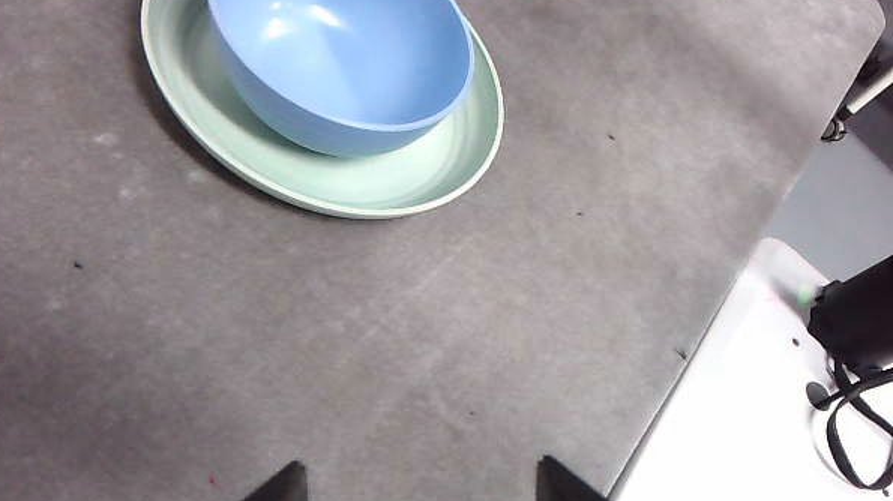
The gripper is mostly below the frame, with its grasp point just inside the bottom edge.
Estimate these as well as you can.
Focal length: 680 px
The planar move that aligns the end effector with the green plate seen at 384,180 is 0.023 m to the left and 0.009 m up.
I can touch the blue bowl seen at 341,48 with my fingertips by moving 0.049 m to the left, 0.078 m up and 0.326 m forward.
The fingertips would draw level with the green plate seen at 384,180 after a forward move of 0.275 m.
